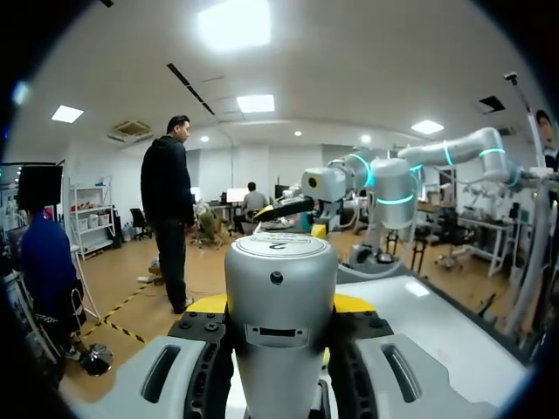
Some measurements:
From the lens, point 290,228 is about five feet away.
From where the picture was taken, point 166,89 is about six feet away.
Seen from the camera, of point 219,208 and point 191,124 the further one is point 219,208.
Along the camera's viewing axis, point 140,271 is seven feet out.
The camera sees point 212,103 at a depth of eight feet.
